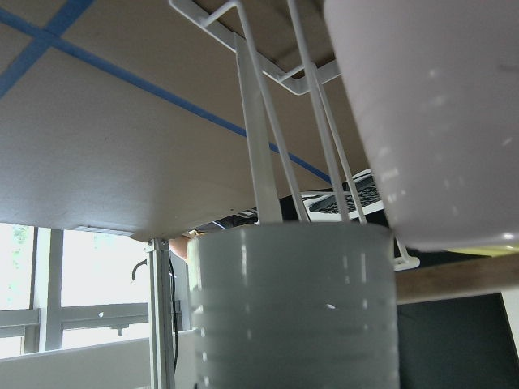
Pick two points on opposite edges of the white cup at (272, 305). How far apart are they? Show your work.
Real size ≈ 5.9 cm
Edges: (191, 305), (395, 305)
Size in the image = 395 − 191 = 204 px
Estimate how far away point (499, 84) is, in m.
0.087
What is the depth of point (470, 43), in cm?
8.9
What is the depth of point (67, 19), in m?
0.216
